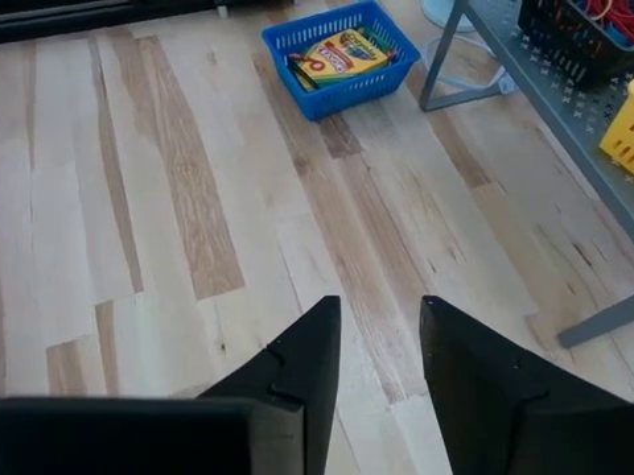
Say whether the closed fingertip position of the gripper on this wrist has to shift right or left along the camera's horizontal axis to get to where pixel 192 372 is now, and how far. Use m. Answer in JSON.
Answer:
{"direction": "left", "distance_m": 0.124}

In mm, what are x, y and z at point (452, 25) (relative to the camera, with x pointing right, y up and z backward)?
(135, 211, -419)

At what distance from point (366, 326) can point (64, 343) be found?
0.881 feet

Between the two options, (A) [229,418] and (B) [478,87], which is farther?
(B) [478,87]

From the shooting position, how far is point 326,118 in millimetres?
514

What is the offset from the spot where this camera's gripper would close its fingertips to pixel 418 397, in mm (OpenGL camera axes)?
(73, -122, -262)

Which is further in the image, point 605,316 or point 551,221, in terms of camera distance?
point 551,221

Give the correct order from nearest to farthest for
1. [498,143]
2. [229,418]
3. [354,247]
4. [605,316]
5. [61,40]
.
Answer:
[229,418]
[605,316]
[354,247]
[498,143]
[61,40]

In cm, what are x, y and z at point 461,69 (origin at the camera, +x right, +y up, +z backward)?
(19.2, 22.3, -55.6)

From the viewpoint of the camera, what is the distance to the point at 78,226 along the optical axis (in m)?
0.438

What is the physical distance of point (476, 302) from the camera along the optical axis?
0.412 metres

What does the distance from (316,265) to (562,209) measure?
28.5 cm

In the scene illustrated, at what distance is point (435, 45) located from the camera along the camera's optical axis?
580 millimetres

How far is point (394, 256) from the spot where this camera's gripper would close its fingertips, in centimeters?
33.0

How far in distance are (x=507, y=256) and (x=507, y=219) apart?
45mm

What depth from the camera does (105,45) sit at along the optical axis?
55.8 centimetres

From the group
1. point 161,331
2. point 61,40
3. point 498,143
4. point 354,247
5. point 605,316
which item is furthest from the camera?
point 61,40

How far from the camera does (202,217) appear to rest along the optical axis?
447mm

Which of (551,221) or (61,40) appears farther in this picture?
(61,40)

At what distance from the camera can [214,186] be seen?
464 mm

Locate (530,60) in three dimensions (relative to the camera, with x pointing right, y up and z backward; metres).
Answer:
(0.180, 0.149, -0.349)

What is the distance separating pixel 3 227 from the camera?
0.435 metres

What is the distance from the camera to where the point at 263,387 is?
6.0 cm

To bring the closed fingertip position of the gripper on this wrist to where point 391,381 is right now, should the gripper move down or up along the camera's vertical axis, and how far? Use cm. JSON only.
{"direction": "down", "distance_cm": 10.9}

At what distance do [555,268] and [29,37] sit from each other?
2.246 feet

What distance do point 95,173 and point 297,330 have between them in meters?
0.459

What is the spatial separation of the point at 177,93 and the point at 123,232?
0.631ft
